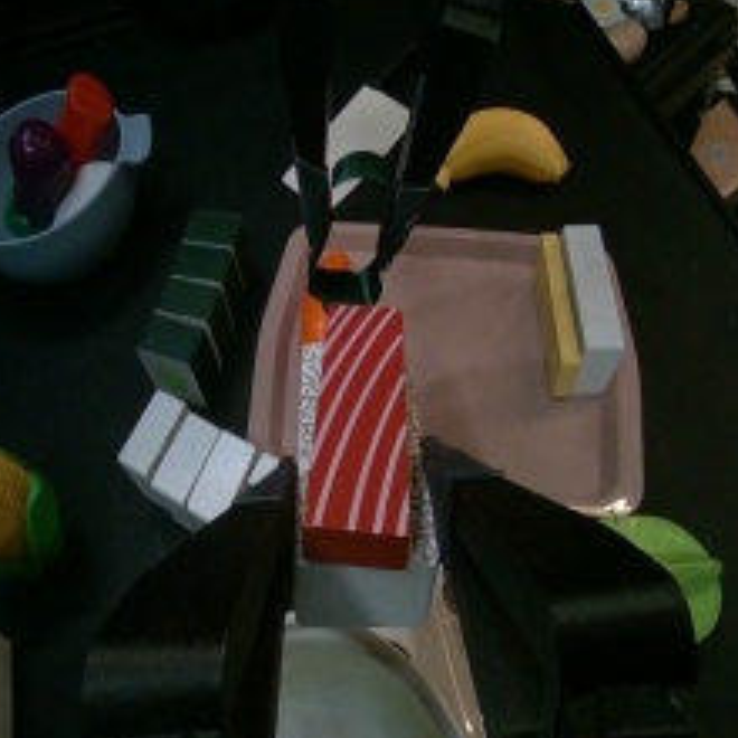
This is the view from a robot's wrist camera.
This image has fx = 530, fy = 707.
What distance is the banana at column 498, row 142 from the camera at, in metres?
The depth of the banana at column 498, row 142 is 0.399 meters.
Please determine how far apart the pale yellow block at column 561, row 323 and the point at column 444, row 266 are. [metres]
The Euclidean distance from the pale yellow block at column 561, row 323 to the point at column 444, row 266 measures 0.095 meters.
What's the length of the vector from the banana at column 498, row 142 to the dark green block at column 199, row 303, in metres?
The distance from the banana at column 498, row 142 to the dark green block at column 199, row 303 is 0.236 meters.
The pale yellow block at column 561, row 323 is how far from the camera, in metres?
By my estimate, the pale yellow block at column 561, row 323 is 0.318 meters from the camera.
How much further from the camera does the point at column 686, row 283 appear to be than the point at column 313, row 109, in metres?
Relative to the camera, the point at column 686, row 283 is deeper than the point at column 313, row 109 by 0.231 meters.
